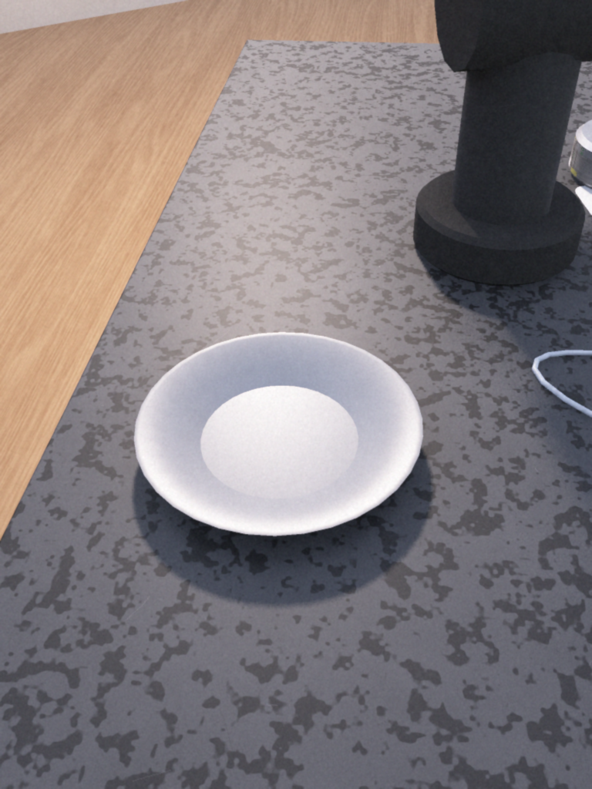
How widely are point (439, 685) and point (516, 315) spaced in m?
0.269

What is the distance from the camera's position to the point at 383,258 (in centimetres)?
56.7

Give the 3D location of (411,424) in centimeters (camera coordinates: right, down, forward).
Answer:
(6.1, 1.6, 41.7)

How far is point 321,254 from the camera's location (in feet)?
1.880

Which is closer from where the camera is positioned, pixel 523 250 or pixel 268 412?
pixel 268 412

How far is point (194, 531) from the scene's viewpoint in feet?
1.273

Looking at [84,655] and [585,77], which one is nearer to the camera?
[84,655]

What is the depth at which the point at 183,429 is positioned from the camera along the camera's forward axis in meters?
0.428

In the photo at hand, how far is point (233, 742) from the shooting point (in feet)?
1.017

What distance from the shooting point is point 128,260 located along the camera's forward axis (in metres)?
1.841

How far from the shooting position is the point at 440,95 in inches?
30.96

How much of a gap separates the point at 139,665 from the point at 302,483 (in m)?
0.121

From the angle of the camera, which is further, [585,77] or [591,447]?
[585,77]

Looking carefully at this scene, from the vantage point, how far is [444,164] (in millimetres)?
675

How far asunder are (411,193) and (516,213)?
133mm

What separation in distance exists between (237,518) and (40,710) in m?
0.117

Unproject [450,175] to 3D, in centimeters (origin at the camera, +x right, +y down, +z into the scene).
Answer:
(11.5, -16.4, 58.6)
